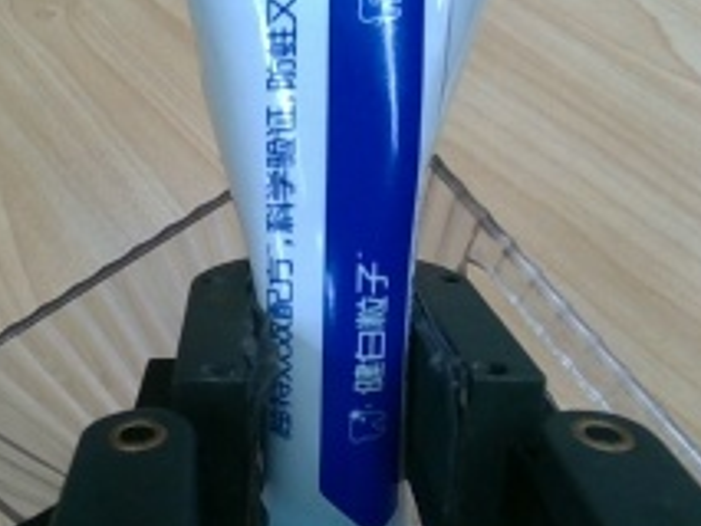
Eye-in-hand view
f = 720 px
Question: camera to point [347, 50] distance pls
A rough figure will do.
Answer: Roughly 8 centimeters.

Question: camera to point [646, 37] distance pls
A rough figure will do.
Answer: Roughly 29 centimeters.

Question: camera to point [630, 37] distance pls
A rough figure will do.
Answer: Roughly 29 centimeters.

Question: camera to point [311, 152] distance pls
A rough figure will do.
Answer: Roughly 8 centimeters.

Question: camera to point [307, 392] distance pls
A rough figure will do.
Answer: Roughly 9 centimeters.

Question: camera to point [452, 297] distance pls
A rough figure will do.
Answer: Roughly 10 centimeters.

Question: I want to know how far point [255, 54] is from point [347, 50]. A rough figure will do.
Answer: Roughly 1 centimeter.

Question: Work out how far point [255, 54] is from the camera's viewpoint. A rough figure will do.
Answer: Roughly 8 centimeters.

